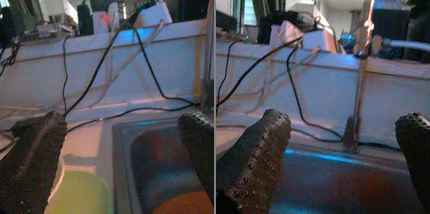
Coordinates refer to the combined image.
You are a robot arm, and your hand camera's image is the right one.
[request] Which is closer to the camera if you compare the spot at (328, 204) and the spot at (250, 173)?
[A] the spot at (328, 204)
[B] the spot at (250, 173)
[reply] [B] the spot at (250, 173)
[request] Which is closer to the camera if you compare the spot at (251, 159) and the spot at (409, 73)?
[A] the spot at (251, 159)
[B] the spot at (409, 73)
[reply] [A] the spot at (251, 159)
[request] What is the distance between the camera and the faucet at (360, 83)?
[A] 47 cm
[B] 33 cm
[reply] [A] 47 cm
